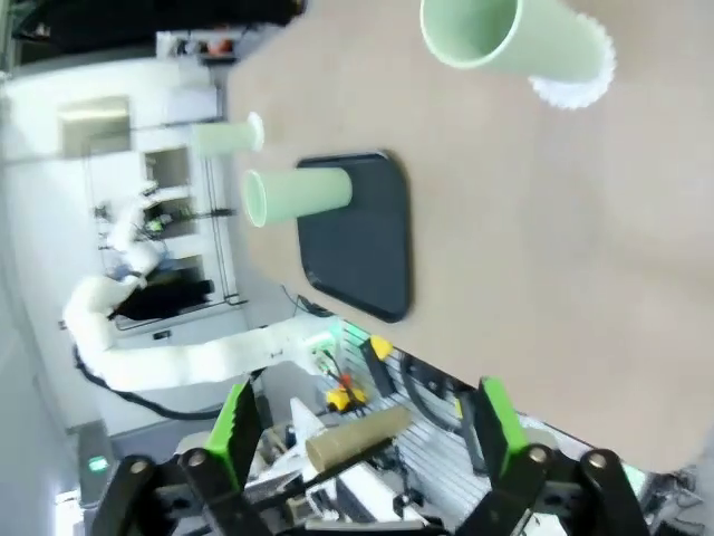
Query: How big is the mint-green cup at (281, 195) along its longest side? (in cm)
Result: approximately 17.6 cm
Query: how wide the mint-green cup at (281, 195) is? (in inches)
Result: approximately 2.9 in
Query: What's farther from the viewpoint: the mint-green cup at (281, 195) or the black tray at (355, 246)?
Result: the black tray
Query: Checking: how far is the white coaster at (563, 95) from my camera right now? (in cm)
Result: approximately 32.4 cm
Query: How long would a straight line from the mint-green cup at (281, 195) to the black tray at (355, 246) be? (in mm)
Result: approximately 163 mm
